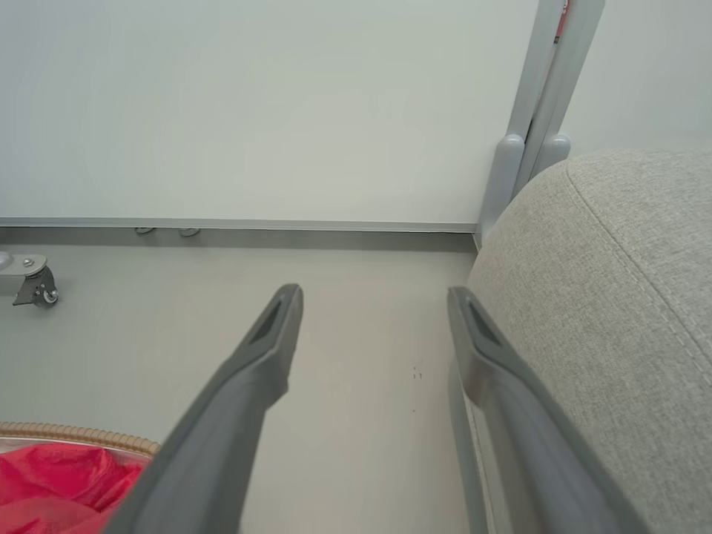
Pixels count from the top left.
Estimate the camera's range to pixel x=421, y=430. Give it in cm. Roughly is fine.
44 centimeters
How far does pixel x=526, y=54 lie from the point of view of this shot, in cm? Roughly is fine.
45 centimeters
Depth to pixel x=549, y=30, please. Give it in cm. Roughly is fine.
43 centimeters
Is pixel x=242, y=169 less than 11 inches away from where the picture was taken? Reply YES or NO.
NO
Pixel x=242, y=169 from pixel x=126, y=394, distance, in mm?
357 millimeters
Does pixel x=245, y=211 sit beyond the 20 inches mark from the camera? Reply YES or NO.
YES
